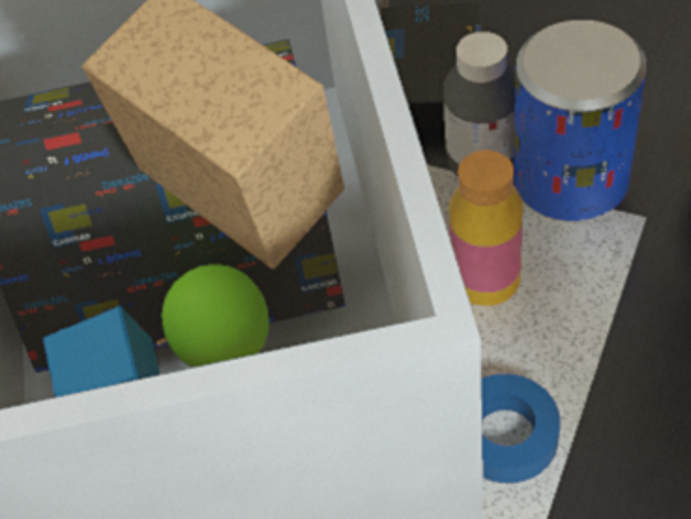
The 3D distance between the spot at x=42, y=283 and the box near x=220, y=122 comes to 21.4 cm.
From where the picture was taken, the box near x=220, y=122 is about 46.6 cm away.
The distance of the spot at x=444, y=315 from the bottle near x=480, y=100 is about 29.2 cm.
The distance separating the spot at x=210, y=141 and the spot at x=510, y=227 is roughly 22.6 cm.
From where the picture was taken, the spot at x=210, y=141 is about 46.3 cm away.
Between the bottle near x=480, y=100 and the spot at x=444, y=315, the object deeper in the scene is the bottle near x=480, y=100.
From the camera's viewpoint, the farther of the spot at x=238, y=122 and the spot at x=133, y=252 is the spot at x=133, y=252.
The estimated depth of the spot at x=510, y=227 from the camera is 62.9 cm.
